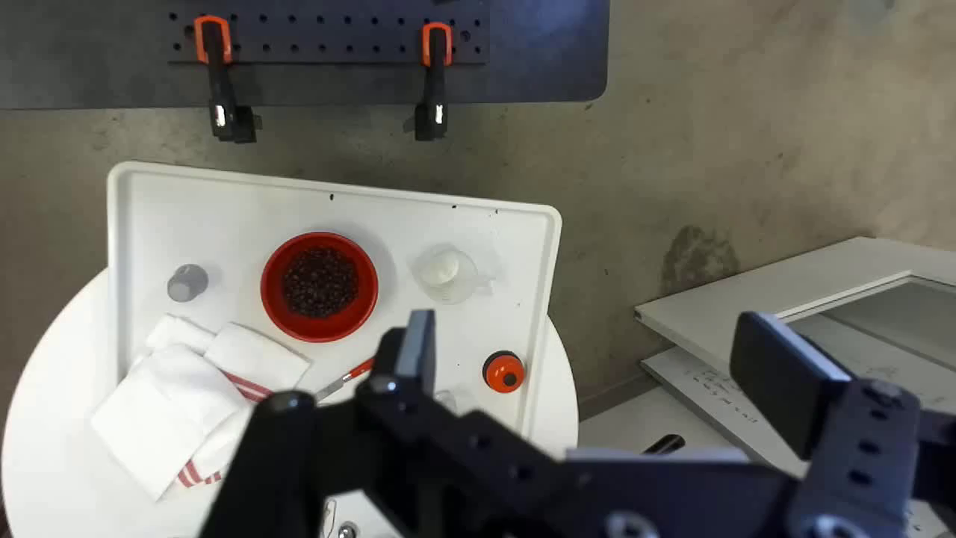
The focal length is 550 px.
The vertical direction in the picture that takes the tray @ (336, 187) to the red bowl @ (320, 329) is down.
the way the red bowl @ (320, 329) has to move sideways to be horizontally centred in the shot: right.
